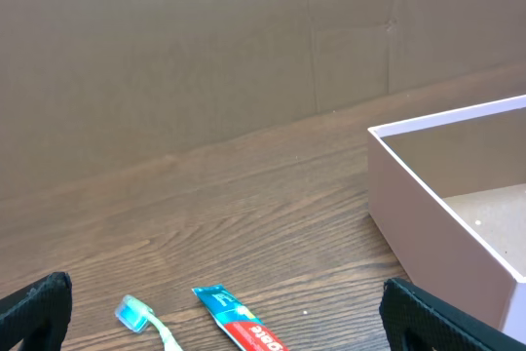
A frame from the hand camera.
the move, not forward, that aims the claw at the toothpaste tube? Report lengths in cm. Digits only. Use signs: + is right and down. [+0.8, +14.5]
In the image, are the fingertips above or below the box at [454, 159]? below
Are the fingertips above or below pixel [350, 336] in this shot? above
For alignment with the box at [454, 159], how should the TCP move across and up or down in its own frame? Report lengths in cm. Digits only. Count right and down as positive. [+22.3, +4.9]
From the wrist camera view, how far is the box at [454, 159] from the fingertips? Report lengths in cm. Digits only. 31.4
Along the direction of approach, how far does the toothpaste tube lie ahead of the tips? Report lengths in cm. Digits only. 10.7
